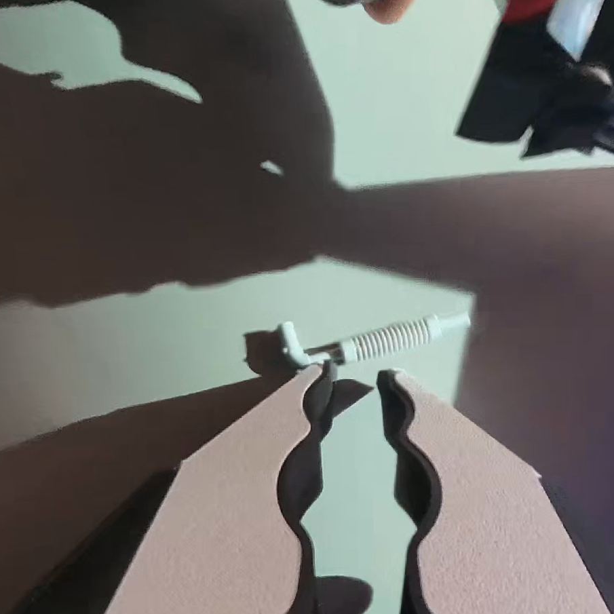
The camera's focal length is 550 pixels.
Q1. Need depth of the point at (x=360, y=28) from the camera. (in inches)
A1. 7.6 inches.

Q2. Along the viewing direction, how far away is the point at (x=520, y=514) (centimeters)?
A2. 8.0 centimeters.

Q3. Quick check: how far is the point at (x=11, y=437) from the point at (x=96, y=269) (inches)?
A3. 2.0 inches.

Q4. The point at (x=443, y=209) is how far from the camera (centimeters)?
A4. 17.3 centimeters.

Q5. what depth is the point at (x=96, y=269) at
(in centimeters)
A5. 16.7 centimeters.

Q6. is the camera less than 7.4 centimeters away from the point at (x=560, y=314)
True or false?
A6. False.

